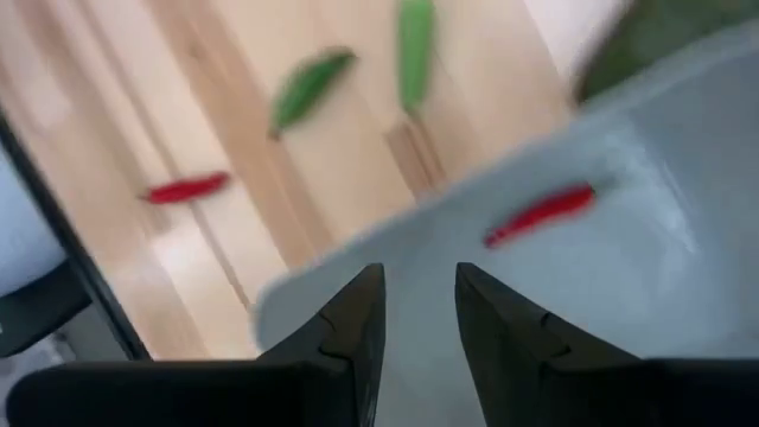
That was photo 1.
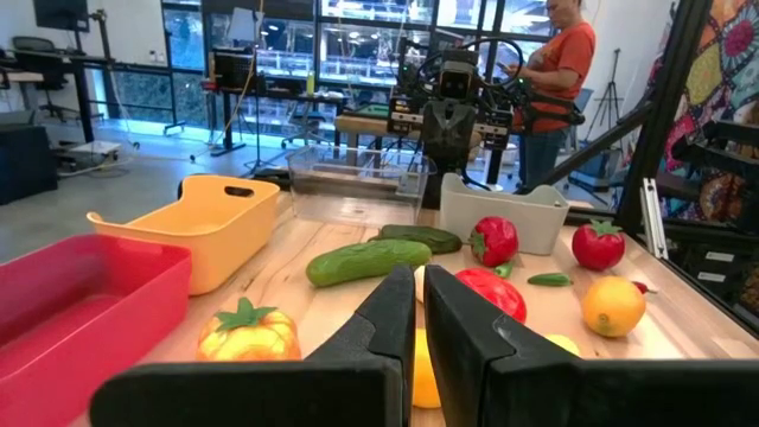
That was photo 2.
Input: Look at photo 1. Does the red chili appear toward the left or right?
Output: left
